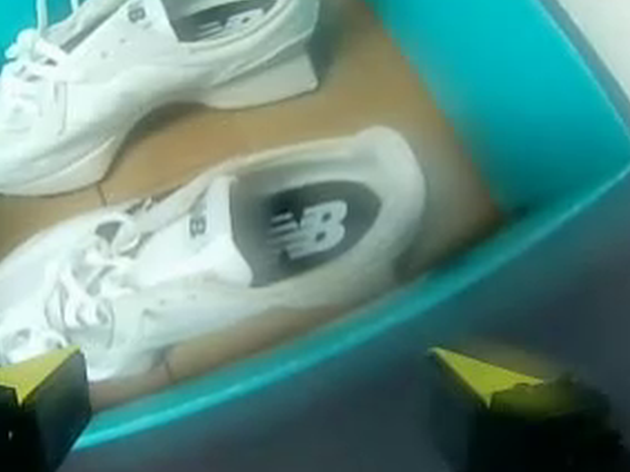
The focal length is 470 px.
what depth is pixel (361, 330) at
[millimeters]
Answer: 159
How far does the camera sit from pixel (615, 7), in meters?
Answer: 1.302
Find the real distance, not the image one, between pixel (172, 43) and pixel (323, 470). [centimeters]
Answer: 28.5
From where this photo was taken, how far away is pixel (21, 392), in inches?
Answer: 2.9
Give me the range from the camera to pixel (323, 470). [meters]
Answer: 0.293
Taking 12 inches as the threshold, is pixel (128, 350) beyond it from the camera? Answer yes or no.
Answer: no
